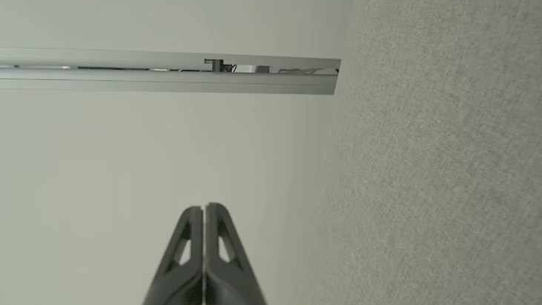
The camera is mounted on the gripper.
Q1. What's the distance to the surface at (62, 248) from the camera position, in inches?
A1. 30.2in.

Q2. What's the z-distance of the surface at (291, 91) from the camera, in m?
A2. 0.729m.

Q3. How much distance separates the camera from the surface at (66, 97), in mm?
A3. 650mm.

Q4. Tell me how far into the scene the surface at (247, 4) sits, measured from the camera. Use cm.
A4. 65.3cm.

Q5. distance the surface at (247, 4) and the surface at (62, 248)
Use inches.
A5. 25.8in.

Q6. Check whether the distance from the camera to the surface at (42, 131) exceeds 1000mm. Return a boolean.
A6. False

